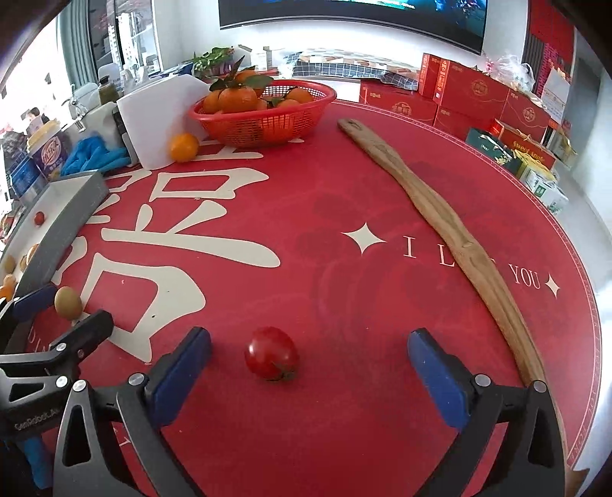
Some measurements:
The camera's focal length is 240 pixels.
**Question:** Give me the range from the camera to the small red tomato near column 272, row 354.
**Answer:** About 9.3 centimetres.

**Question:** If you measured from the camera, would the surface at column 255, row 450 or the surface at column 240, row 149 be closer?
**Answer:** The surface at column 255, row 450.

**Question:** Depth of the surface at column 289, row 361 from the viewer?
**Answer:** About 9.5 centimetres.

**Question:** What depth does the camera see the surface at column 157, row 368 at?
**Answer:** About 6.7 centimetres.

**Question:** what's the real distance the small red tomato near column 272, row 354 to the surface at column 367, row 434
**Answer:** About 5.9 centimetres.

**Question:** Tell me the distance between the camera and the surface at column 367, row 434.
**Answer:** About 8.5 centimetres.

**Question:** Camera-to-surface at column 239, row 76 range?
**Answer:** About 19.8 centimetres.

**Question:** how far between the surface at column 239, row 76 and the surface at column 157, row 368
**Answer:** About 28.2 centimetres.

